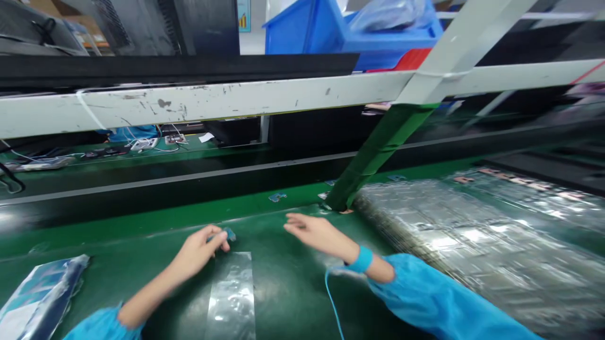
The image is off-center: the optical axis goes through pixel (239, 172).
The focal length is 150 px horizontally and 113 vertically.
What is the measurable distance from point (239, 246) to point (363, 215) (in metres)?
0.41

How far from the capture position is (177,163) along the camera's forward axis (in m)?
1.28

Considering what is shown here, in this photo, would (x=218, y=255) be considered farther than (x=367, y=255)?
Yes

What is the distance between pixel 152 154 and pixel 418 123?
1085mm

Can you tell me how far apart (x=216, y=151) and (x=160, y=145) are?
393 mm

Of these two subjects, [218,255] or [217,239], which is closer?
[217,239]

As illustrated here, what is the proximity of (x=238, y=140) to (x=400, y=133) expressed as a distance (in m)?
0.76

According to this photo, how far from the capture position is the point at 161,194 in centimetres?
95.6

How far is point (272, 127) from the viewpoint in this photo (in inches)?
35.68

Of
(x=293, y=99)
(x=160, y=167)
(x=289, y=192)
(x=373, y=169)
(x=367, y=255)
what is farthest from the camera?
(x=160, y=167)

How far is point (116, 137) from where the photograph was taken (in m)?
1.45

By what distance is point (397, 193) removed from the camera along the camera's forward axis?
0.47m

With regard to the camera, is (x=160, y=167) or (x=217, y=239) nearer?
(x=217, y=239)

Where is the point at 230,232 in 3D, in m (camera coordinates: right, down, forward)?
(-0.021, 0.178, 0.337)

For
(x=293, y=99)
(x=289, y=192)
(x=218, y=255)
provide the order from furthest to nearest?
(x=289, y=192) > (x=218, y=255) > (x=293, y=99)

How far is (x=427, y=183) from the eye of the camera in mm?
521

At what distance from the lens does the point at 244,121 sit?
914 mm

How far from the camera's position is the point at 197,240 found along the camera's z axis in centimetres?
30.1

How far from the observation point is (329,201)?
1.617ft

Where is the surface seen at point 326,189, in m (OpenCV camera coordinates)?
(0.344, 0.089, 0.595)

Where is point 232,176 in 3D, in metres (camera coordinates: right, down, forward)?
(-0.050, 0.032, 1.046)

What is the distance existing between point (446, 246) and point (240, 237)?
1.539ft

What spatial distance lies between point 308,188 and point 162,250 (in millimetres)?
569
